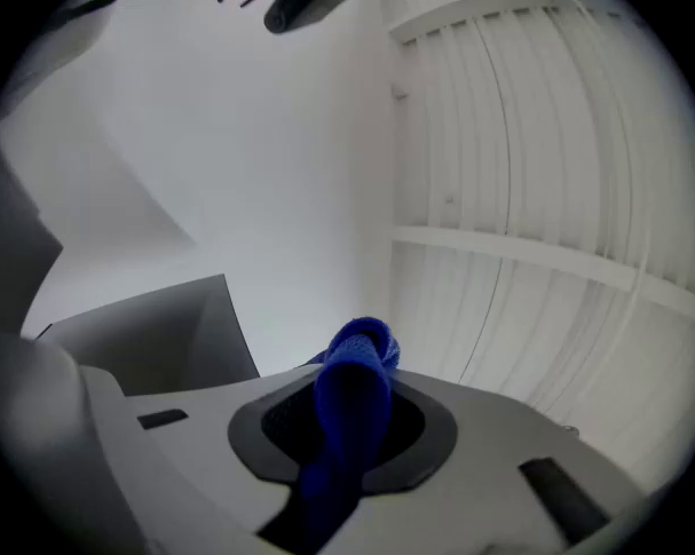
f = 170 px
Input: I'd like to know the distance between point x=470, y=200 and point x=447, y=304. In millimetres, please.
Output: 751 mm
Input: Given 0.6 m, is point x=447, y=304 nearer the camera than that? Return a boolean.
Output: false
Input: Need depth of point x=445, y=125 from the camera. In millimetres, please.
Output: 792 mm
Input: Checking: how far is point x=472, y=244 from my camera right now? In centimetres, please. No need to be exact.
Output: 92 cm
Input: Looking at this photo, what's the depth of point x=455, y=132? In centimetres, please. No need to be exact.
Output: 77 cm
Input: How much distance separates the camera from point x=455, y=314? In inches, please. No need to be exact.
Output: 46 in
